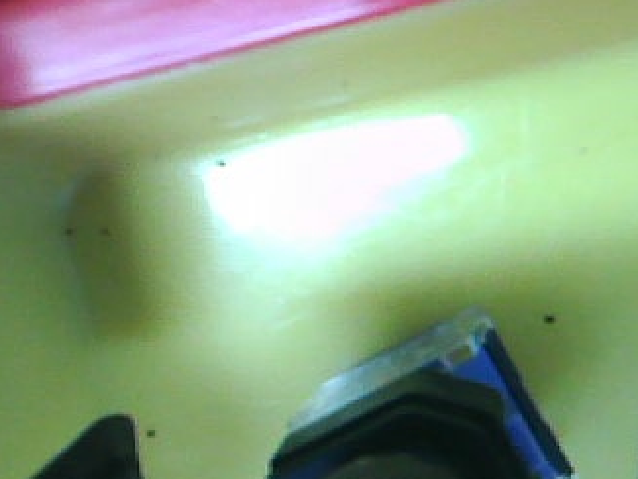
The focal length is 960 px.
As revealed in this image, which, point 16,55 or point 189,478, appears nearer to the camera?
point 16,55

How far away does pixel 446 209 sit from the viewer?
0.160 metres

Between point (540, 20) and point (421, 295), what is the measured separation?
5.2cm

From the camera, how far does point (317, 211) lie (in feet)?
0.542

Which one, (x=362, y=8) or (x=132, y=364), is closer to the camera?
(x=362, y=8)

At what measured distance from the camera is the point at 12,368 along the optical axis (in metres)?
0.158

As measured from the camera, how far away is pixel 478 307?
163mm

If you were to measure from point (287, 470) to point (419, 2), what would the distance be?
68 millimetres

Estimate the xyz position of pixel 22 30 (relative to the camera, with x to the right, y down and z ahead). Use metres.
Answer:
(-0.041, -0.029, 0.138)

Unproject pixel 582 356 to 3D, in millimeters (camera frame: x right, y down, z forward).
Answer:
(44, 20, 161)

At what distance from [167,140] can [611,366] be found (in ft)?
0.272

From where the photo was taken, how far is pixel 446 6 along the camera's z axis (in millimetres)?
126

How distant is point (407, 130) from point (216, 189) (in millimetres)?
35

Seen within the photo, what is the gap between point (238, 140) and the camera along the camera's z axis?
16.4 cm

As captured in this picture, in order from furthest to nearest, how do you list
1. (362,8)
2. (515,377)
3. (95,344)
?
(95,344)
(515,377)
(362,8)

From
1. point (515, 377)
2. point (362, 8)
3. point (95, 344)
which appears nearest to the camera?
point (362, 8)

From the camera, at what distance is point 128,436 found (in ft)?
0.359

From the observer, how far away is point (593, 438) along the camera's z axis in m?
0.163

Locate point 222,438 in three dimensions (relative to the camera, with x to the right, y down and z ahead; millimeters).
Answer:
(-17, 36, 177)

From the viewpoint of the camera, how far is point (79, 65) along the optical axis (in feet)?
0.450

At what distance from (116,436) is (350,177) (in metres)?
0.069

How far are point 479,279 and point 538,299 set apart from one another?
0.034 ft

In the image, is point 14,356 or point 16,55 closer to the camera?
point 16,55
